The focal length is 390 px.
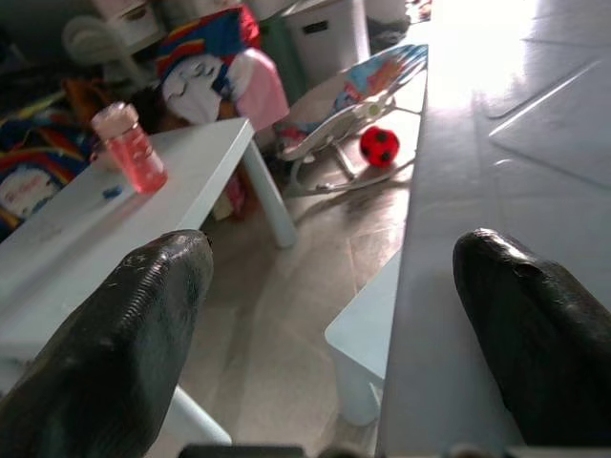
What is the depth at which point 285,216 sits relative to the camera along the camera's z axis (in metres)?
1.209

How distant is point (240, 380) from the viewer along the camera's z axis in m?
0.960

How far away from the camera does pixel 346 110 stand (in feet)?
4.114

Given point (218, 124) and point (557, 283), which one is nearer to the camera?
point (557, 283)

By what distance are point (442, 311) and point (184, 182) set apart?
0.829 metres

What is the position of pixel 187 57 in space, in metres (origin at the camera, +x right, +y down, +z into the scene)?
(-0.361, -0.508, 1.144)

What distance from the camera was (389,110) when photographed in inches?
49.68

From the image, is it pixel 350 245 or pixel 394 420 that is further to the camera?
pixel 350 245

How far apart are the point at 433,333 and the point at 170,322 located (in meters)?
0.065

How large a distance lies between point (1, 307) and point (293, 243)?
2.485ft

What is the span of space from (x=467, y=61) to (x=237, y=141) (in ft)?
2.564

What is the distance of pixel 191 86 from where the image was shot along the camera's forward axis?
1.141 metres

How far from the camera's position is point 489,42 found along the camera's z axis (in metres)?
0.252

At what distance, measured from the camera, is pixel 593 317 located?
0.204ft

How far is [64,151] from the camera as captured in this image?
116.1cm

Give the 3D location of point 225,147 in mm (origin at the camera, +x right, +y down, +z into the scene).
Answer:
(-202, -198, 937)

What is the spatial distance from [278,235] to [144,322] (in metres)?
1.170

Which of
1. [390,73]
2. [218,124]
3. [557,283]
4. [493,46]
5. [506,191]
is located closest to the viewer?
[557,283]

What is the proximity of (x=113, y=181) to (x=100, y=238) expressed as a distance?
8.97 inches

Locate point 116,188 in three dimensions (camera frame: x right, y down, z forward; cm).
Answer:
(-45.6, -9.8, 91.7)

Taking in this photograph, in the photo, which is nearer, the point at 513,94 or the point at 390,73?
the point at 513,94

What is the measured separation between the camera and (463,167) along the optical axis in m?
0.153

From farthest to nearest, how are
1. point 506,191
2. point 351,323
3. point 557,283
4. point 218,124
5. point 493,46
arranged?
point 218,124 > point 351,323 > point 493,46 > point 506,191 > point 557,283
